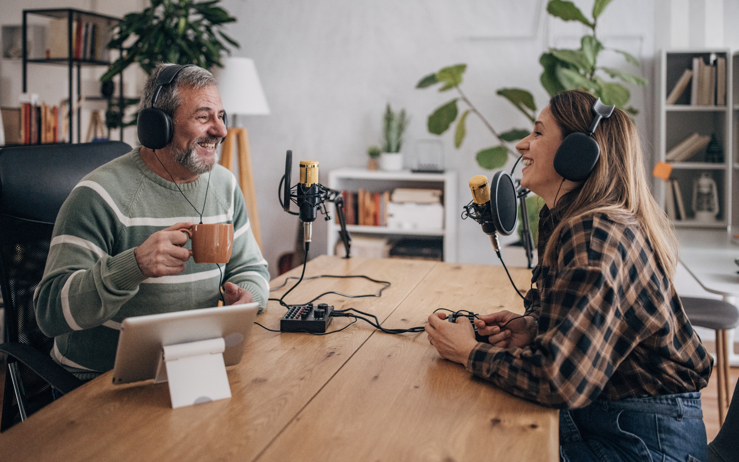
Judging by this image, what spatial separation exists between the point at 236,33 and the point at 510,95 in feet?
6.55

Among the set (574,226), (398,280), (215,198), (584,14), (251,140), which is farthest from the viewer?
(251,140)

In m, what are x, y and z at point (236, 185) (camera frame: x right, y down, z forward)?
(-0.40, -0.14, 1.70)

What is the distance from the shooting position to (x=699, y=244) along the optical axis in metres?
2.72

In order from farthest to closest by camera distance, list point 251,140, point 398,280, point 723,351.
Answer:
point 251,140
point 723,351
point 398,280

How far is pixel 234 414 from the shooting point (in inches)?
36.8

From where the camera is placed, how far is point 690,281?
3178 mm

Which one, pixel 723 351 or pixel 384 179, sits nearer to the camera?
pixel 723 351

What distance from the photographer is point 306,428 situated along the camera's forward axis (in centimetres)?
89

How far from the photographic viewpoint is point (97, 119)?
12.9 ft

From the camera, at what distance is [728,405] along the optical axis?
2.36 m

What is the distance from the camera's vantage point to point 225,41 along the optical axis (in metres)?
3.96

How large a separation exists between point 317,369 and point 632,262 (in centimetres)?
63

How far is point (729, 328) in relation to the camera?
2.07 metres

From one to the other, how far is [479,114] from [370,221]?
96 centimetres

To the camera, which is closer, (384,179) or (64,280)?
(64,280)

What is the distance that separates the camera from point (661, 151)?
318 cm

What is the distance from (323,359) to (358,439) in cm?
33

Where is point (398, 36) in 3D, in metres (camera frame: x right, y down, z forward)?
(0.19, -1.27, 3.72)

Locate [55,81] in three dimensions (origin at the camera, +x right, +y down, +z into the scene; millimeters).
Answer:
(-2280, -1083, 4152)

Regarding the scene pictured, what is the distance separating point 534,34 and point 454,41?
49cm

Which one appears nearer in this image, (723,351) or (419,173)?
(723,351)

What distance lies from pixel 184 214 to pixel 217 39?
2.48 meters
